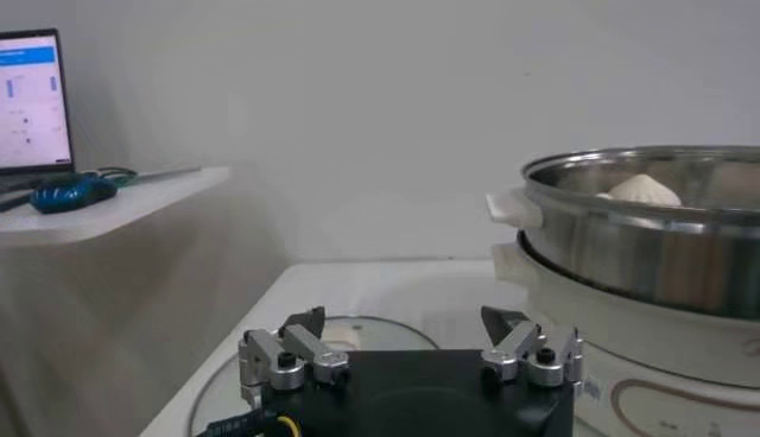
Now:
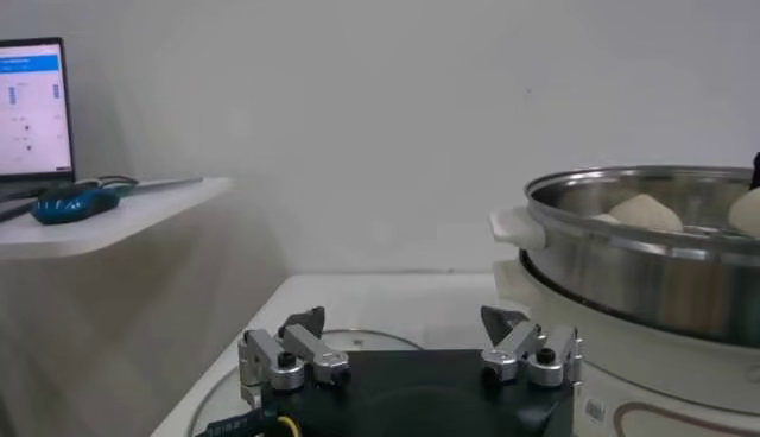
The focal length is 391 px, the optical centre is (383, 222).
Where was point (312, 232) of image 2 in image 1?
[312, 221]
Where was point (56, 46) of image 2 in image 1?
[51, 38]
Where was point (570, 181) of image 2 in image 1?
[568, 163]
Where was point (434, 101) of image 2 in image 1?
[431, 87]
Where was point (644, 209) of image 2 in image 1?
[643, 189]
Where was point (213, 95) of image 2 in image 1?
[210, 85]
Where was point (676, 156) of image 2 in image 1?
[677, 138]
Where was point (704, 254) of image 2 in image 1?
[703, 228]
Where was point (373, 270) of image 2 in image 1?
[373, 258]
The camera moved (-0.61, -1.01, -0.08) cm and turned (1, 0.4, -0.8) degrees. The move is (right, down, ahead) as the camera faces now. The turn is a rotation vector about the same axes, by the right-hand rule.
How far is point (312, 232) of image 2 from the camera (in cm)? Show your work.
Match in image 1: (312, 221)
Lens distortion: small
With the camera's turn undone = (312, 221) rotated by (-1, -0.4, 0.8) degrees = (309, 227)
Disparity in y = 227 - 232 = -5 px, too small to triangulate
Estimated depth ≈ 76.1 cm
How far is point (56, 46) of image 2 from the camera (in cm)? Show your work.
Match in image 1: (51, 38)
Lens distortion: small
With the camera's turn undone = (51, 38) rotated by (-1, -0.4, 0.8) degrees = (52, 41)
Disparity in y = 41 - 46 = -5 px, too small to triangulate
Estimated depth ≈ 67.3 cm
